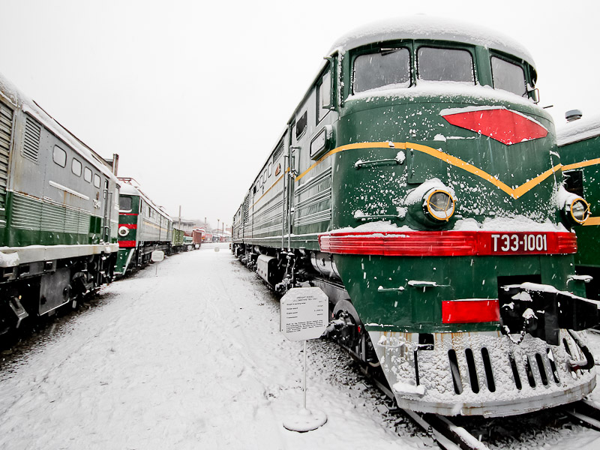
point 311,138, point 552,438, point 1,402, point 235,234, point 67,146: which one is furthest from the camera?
point 235,234

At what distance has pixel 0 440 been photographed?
2.79m

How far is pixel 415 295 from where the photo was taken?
2895mm

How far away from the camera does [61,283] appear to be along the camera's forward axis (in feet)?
21.1

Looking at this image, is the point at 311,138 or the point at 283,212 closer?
the point at 311,138

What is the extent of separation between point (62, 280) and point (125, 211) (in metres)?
7.90

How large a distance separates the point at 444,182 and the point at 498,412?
1.91 metres

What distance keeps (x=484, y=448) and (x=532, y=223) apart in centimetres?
199

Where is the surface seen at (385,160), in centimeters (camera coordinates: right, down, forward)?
(82, -61, 313)

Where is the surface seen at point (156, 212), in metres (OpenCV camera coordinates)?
(-8.83, -0.77, 20.65)

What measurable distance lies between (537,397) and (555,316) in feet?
2.13

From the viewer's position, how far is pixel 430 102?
3159 millimetres

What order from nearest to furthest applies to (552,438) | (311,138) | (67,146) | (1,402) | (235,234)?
1. (552,438)
2. (1,402)
3. (311,138)
4. (67,146)
5. (235,234)

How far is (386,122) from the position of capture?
3.23m

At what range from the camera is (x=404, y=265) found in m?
2.93

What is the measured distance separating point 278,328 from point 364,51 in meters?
4.65

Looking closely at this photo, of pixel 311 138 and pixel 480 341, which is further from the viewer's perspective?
pixel 311 138

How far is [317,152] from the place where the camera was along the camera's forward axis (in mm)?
4117

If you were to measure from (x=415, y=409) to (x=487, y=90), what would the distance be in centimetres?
307

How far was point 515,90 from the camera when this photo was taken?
3713 mm

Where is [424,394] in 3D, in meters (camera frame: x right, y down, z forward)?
(0.98, 1.33, 2.58)

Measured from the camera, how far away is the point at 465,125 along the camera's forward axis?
3.10 meters

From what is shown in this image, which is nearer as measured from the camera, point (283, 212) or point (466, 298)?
point (466, 298)
